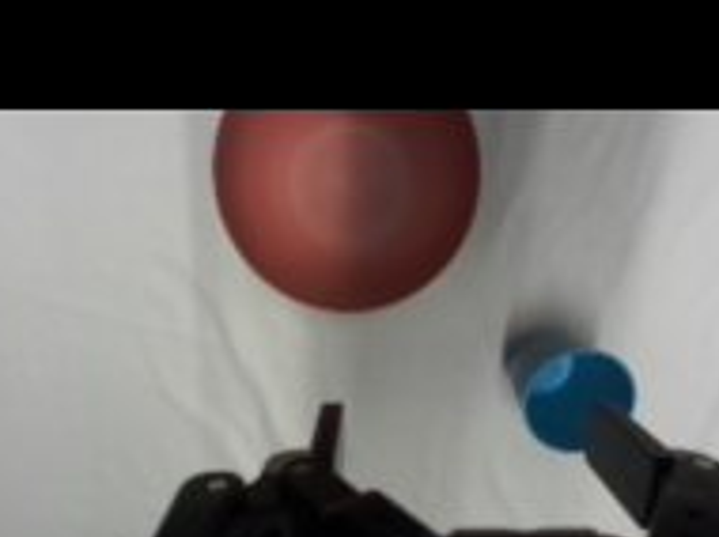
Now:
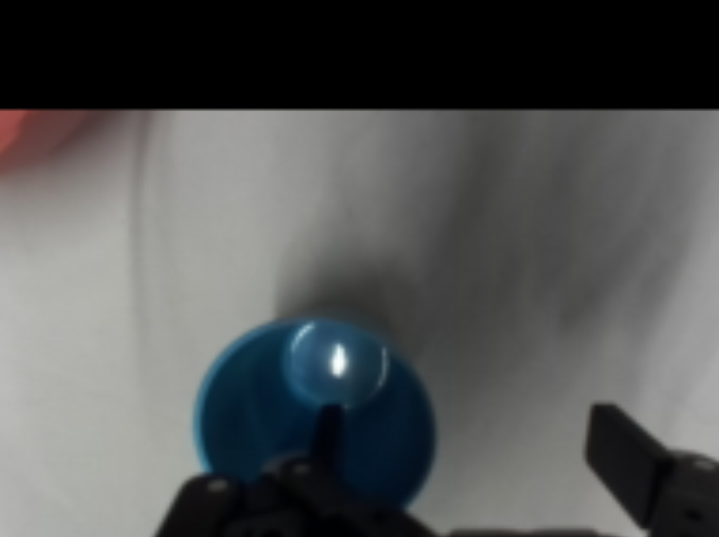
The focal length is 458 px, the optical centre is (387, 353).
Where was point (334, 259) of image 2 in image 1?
[536, 307]
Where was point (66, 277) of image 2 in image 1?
[387, 330]
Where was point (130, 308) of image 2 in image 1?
[421, 343]
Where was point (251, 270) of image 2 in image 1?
[490, 317]
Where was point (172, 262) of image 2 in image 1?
[446, 317]
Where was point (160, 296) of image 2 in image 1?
[439, 335]
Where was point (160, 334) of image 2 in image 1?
[437, 356]
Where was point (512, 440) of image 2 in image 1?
hidden
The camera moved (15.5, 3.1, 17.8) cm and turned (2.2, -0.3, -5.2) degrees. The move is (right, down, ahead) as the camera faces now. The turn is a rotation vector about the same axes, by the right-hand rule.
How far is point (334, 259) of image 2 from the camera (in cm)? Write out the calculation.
Match in image 1: (536, 307)
Lens distortion: small
Without the rotation = (536, 307) rotated by (-2.2, 0.3, 5.2) degrees = (541, 338)
Disparity in x = 541 − 334 = 207 px
Pixels from centre = 541 − 387 = 154 px
Depth = (focal length × move right − pixels from centre × move ahead) / disparity = (458 × 15.5 − 154 × 17.8) / 207 = (7099 − 2741.2) / 207 = 4357.8 / 207 = 21.1 cm
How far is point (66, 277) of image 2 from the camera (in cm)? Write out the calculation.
Match in image 1: (387, 330)
Lens distortion: small
Without the rotation = (387, 330) rotated by (-2.2, 0.3, 5.2) degrees = (391, 348)
Disparity in x = 391 − 66 = 325 px
Pixels from centre = 391 − 387 = 4 px
Depth = (focal length × move right − pixels from centre × move ahead) / disparity = (458 × 15.5 − 4 × 17.8) / 325 = (7099 − 71.2) / 325 = 7027.8 / 325 = 21.6 cm
